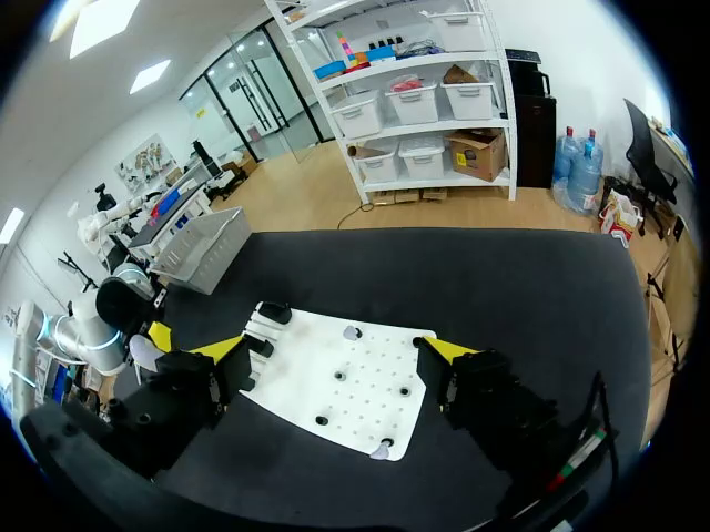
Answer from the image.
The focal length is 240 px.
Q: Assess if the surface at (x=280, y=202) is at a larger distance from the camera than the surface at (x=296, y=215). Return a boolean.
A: true
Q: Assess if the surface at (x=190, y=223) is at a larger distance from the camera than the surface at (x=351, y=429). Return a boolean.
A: true
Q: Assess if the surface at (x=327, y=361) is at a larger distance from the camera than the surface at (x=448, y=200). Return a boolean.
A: false
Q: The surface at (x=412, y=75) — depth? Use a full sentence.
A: Measured from the camera, the surface at (x=412, y=75) is 933 mm away.
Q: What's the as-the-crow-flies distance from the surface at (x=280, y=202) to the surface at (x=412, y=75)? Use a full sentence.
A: The vector from the surface at (x=280, y=202) to the surface at (x=412, y=75) has a length of 1899 mm.
